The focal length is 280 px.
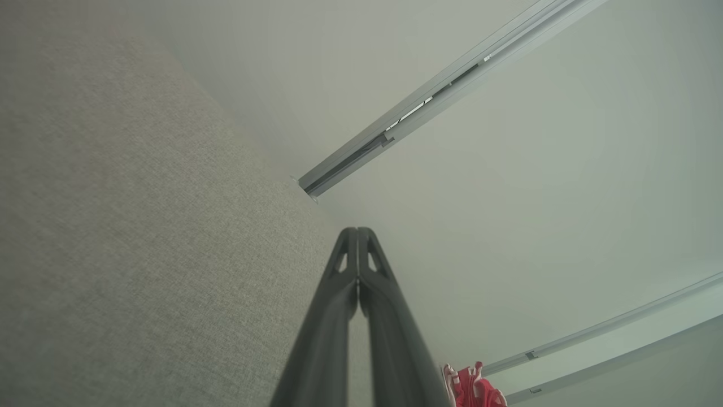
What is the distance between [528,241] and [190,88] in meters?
0.894

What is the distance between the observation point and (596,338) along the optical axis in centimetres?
95.3

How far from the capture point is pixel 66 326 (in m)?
0.121

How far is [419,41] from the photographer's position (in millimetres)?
561

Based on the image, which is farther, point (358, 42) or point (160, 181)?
point (358, 42)

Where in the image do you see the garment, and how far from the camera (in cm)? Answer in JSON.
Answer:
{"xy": [472, 386], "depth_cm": 45.7}

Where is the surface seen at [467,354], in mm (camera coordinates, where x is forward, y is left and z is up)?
(1105, -431, -549)

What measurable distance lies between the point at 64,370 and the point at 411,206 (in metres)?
0.715

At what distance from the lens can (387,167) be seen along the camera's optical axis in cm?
71.1

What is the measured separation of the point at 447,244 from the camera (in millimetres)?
832

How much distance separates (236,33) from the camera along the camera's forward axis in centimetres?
54.6

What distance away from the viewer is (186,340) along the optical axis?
16.3 cm

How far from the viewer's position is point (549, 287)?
91.6 cm

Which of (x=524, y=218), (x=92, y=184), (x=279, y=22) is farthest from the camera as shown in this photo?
(x=524, y=218)

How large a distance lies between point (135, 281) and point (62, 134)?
0.104 meters

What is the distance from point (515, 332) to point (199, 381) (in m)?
1.164

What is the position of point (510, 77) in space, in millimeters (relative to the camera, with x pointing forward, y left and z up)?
(601, -334, 312)

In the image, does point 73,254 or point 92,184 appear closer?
point 73,254
